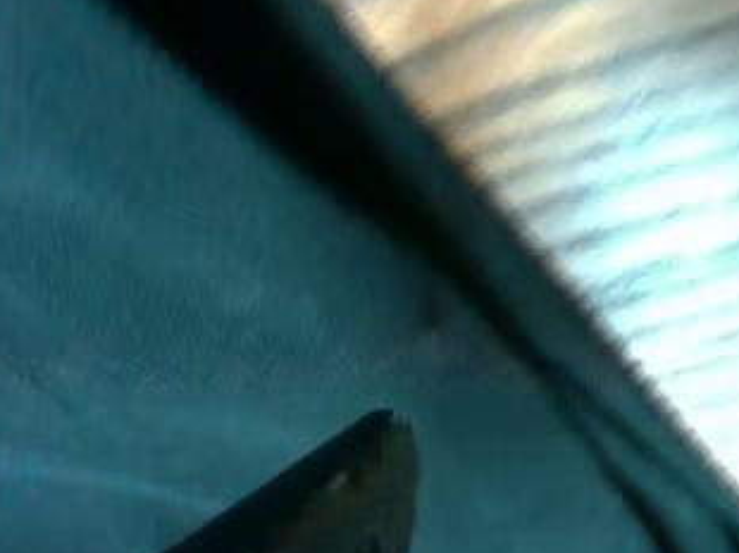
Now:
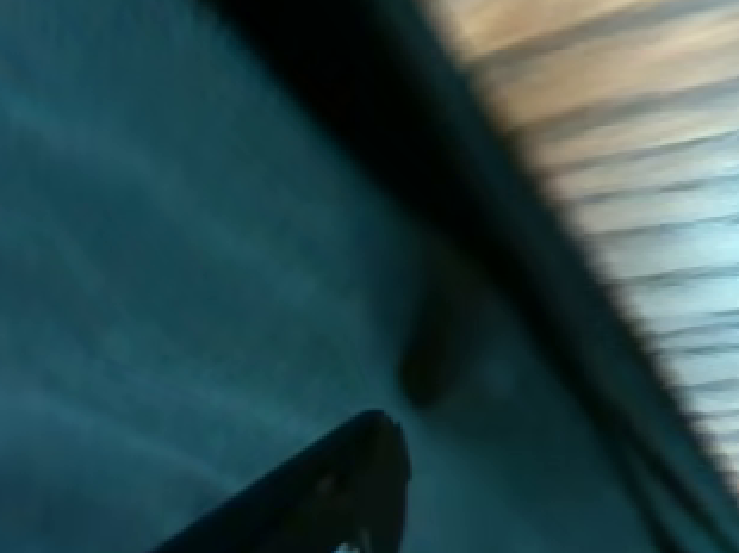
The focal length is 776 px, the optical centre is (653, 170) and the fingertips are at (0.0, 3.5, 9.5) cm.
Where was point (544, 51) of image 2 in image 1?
[452, 45]
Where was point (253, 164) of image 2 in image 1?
[194, 180]
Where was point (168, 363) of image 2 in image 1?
[120, 382]
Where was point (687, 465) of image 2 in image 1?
[637, 415]
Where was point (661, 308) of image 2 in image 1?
[590, 266]
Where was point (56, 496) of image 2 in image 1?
out of view
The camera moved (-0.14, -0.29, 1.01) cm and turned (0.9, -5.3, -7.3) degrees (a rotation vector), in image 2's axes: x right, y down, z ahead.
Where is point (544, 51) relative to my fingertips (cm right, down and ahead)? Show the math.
In image 1: (452, 45)
Lens distortion: small
Without the rotation = (452, 45) rotated by (-0.9, 5.3, 7.3) degrees = (543, 40)
Parallax in y = 40 - 51 = -11 px
Pixels from centre = 40 - 170 = -130 px
Depth = (focal length * move down - pixels from centre * move ahead) / parallax = (776 * (-0.29) - (-130) * 1.01) / (-11) = (-225.04 - (-131.3)) / (-11) = -93.74 / (-11) = 8.5 cm
Right of the camera = (x - centre x) * depth / focal length = (544 - 653) * 8.5 / 776 = -1.2 cm
Down from the camera = (y - centre y) * depth / focal length = (51 - 170) * 8.5 / 776 = -1.3 cm
Offset = (right, down, depth) - fingertips = (-1.2, -1.3, 8.5) - (0.0, 3.5, 9.5) = (-1.2, -4.8, -1.0) cm
Between the fingers? no
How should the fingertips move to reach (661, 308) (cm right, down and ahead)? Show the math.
In image 1: (590, 266)
Lens distortion: small
Without the rotation = (590, 266) rotated by (-0.9, 5.3, 7.3) degrees = (649, 274)
Parallax in y = 274 - 308 = -34 px
Pixels from centre = 274 - 170 = 104 px
Depth = (focal length * move down - pixels from centre * move ahead) / parallax = (776 * (-0.29) - 104 * 1.01) / (-34) = (-225.04 - 105.04) / (-34) = -330.08 / (-34) = 9.7 cm
Right of the camera = (x - centre x) * depth / focal length = (661 - 653) * 9.7 / 776 = 0.1 cm
Down from the camera = (y - centre y) * depth / focal length = (308 - 170) * 9.7 / 776 = 1.7 cm
Offset = (right, down, depth) - fingertips = (0.1, 1.7, 9.7) - (0.0, 3.5, 9.5) = (0.1, -1.8, 0.2) cm
Between the fingers? maybe
